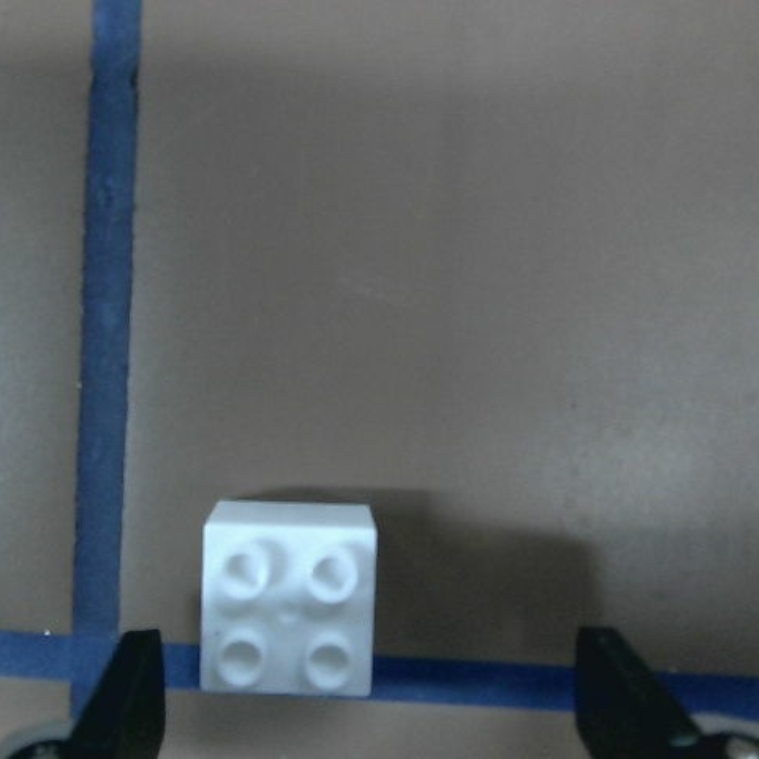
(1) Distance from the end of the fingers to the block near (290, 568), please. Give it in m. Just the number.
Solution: 0.034
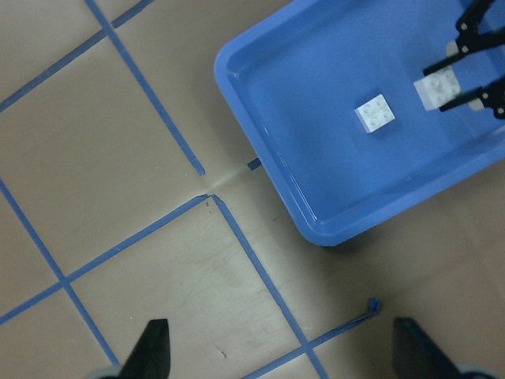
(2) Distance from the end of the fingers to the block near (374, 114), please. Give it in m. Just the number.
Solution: 0.348
